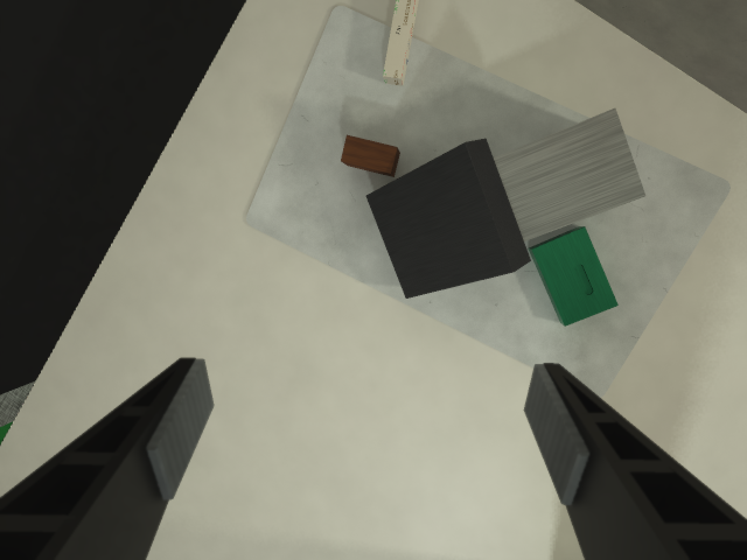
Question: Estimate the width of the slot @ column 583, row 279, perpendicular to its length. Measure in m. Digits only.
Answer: 0.008

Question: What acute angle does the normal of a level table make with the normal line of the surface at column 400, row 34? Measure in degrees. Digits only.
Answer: 0

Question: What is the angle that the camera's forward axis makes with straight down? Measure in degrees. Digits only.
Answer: 11

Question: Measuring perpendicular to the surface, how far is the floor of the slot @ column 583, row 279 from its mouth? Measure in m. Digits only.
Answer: 0.003

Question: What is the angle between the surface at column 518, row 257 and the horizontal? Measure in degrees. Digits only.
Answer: 53

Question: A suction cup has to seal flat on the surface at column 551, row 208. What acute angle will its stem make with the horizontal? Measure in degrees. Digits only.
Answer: 90

